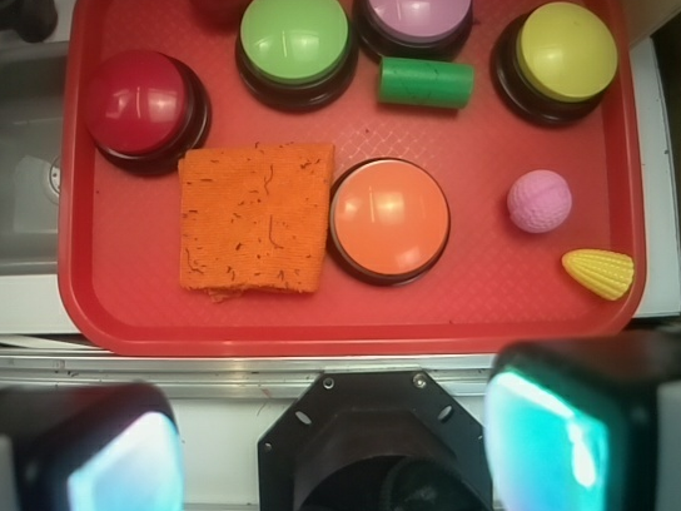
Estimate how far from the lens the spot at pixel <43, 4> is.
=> Around 281 mm.
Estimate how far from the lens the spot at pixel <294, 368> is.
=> Around 287 mm.
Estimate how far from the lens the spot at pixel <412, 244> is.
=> Around 263 mm.
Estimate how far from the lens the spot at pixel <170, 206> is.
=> Around 292 mm.
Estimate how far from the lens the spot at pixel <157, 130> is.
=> Around 268 mm.
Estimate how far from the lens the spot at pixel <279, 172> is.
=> Around 279 mm.
